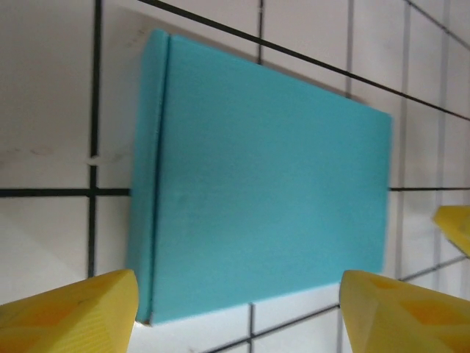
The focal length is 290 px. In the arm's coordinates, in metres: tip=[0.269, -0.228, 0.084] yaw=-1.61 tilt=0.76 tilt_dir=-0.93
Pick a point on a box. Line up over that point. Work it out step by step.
Box: at (264, 198)
Going straight down, the gripper lands at: (176, 252)
Offset right in the image ≈ 0.053 m
Offset up in the image ≈ 0.021 m
Image right, in the arm's axes = (cos(yaw), sin(yaw)) = (cos(-1.61), sin(-1.61)) = (-0.039, -0.999)
Image up, in the arm's axes = (-sin(yaw), cos(yaw)) = (0.999, -0.039)
Move = offset right × image right + offset up × image up = 0.053 × (-0.039, -0.999) + 0.021 × (0.999, -0.039) = (0.019, -0.054) m
Target = tip + move = (0.269, -0.228) + (0.019, -0.054) = (0.288, -0.282) m
Length of the move = √(0.019² + (-0.054)²) = 0.057 m
Already lined up (within 0.02 m)? 0.057 ≥ 0.02, so no
